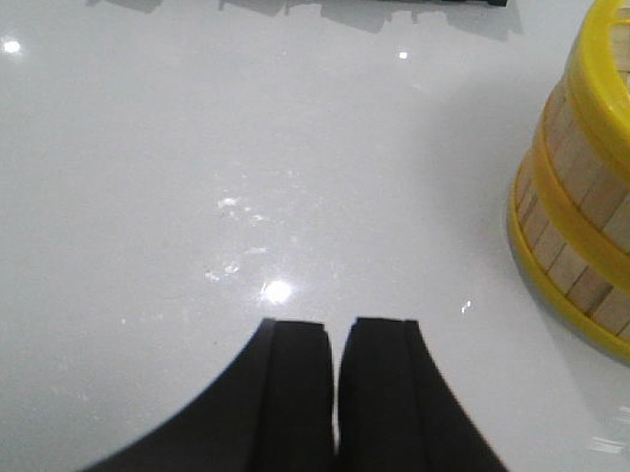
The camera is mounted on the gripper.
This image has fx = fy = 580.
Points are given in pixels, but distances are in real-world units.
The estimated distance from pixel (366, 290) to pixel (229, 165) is six inches.
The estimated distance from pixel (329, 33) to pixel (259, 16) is three inches.
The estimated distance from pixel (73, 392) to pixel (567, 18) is twenty-one inches.
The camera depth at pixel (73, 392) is thirteen inches.
